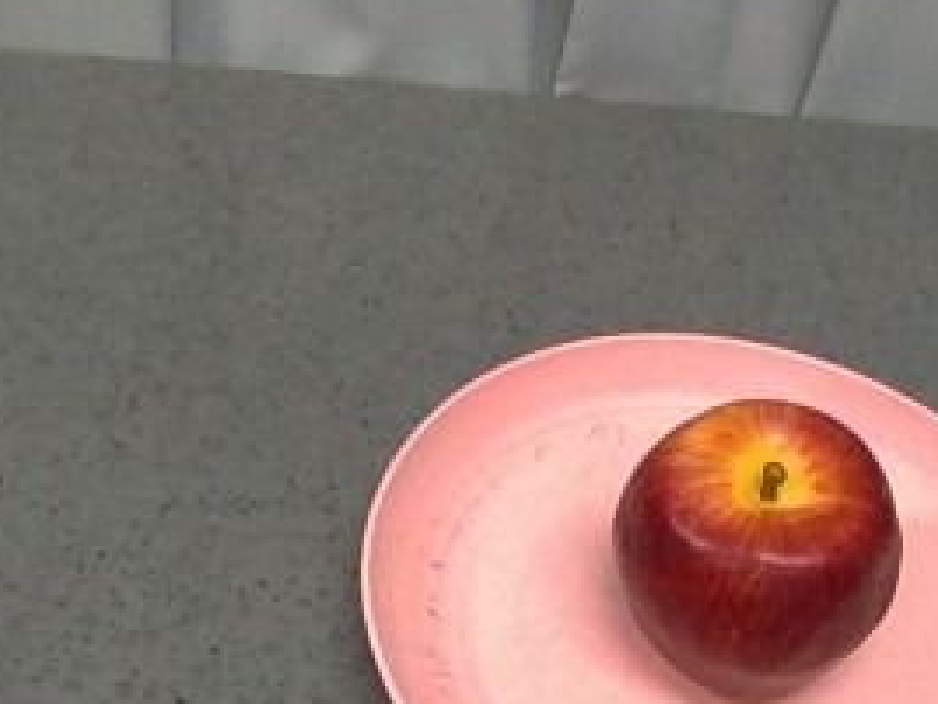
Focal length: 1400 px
Operator: width check, the apple vs 200 mm: is it wider
Answer in JSON.
Robot: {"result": false}
